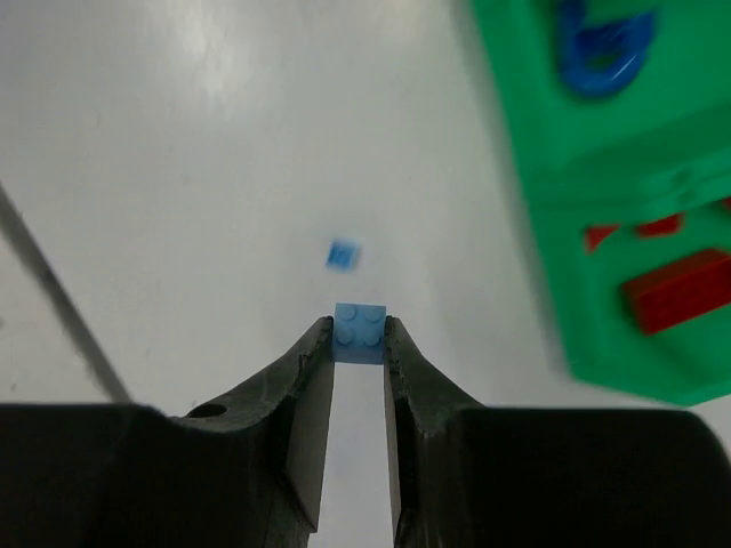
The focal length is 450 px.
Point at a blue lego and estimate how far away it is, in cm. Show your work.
Pixel: (359, 328)
Opposite edges: (357, 362), (360, 304)
Apparent size = sqrt((360 - 357)**2 + (362 - 304)**2) = 58 px
Physical size ~ 1.8 cm
Depth = focal length * physical size / apparent size = 450 * 1.8 / 58 = 14.0 cm
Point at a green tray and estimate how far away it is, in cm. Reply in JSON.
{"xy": [635, 156], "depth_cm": 26.4}
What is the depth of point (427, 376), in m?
0.093
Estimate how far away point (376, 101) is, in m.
0.268
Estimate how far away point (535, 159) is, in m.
0.237
